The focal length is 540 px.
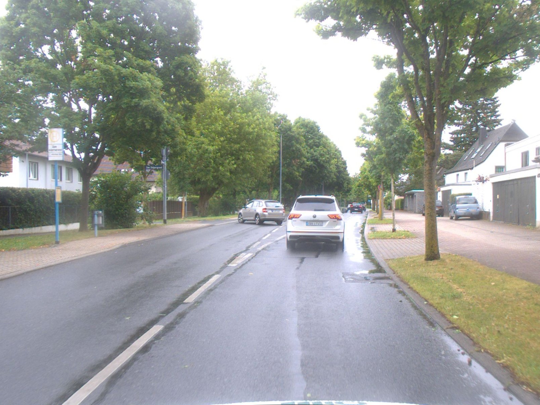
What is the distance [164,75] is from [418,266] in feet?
49.7

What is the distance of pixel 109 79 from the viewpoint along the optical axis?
65.1ft

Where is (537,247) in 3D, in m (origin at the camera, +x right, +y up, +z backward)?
(6.97, -1.13, -13.91)

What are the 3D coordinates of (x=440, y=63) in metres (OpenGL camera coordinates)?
(3.75, 2.92, -11.84)

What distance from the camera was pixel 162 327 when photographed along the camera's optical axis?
6.49 m

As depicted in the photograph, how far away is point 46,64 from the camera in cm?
2170

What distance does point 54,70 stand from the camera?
20.7 metres

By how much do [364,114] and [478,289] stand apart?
98.7 ft

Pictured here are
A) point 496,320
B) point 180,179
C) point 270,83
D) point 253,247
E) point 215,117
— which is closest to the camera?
point 496,320

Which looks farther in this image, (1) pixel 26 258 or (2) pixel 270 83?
(2) pixel 270 83

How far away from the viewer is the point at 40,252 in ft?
47.2

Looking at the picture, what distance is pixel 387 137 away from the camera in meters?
23.8

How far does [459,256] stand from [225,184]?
41.6m

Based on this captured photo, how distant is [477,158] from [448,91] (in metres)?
63.1

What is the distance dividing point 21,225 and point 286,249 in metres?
15.6

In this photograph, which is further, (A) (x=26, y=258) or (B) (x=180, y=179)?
(B) (x=180, y=179)

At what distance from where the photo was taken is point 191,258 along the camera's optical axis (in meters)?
14.0

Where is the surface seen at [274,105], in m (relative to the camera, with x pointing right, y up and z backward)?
(0.44, 9.48, -55.57)

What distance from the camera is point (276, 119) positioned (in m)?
62.7

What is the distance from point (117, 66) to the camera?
1999cm

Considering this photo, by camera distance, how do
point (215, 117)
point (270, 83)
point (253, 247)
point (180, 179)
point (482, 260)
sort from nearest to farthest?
point (482, 260), point (253, 247), point (180, 179), point (215, 117), point (270, 83)

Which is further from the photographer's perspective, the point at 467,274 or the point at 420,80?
the point at 420,80

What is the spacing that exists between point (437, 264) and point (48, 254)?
9.40m
